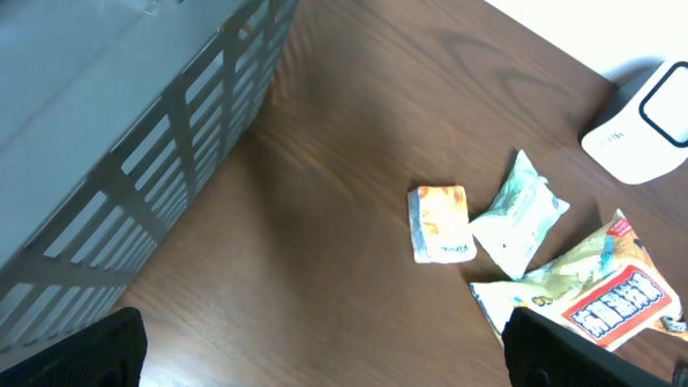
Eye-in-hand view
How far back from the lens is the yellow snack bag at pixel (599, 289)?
13.3in
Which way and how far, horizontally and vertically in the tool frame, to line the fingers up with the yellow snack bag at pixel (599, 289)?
right 10.0in, then down 6.0in
